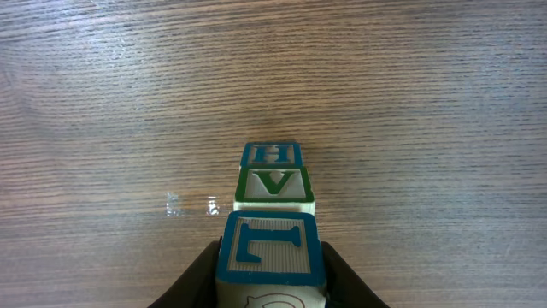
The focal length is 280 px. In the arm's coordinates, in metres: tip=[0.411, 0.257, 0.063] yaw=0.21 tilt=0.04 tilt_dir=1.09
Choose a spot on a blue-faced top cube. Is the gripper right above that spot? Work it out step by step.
Blue-faced top cube: pixel (274, 153)
Going straight down, the gripper lands at: (268, 164)
Gap right in the picture ≈ 0.004 m
Gap up in the picture ≈ 0.017 m
Picture right, in the arm's axes = (cos(yaw), sin(yaw)) = (cos(0.21), sin(0.21)) = (0.978, 0.208)
Picture up, in the arm's axes = (-sin(yaw), cos(yaw)) = (-0.208, 0.978)
Move = gap right * picture right + gap up * picture up = 0.004 * (0.978, 0.208) + 0.017 * (-0.208, 0.978) = (0.000, 0.017) m
Target = tip + move = (0.411, 0.257) + (0.000, 0.017) = (0.411, 0.274) m
Length of the move = sqrt(0.000^2 + 0.017^2) = 0.017 m
Lined up (within 0.02 m)? 0.017 < 0.02, so yes
